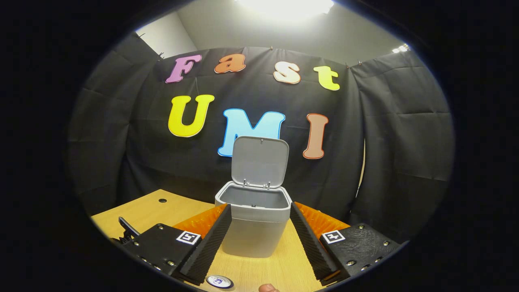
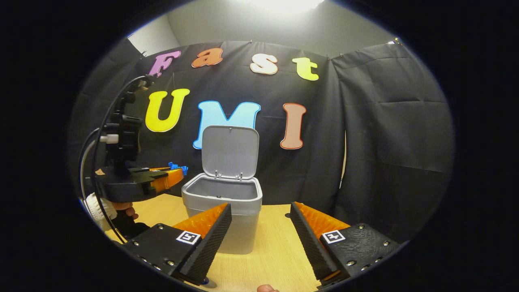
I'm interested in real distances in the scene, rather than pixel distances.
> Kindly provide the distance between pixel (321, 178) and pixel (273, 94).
Approximately 25.0in.
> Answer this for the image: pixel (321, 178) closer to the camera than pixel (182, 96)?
No.
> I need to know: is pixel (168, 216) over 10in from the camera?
Yes.
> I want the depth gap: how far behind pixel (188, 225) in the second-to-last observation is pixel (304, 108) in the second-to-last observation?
23.4in farther.
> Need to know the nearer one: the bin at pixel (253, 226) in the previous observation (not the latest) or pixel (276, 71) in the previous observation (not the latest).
I'd say the bin at pixel (253, 226) in the previous observation (not the latest).
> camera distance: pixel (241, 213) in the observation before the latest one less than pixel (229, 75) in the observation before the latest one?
Yes.
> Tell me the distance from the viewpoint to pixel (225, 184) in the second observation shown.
Roughly 17.5in from the viewpoint.
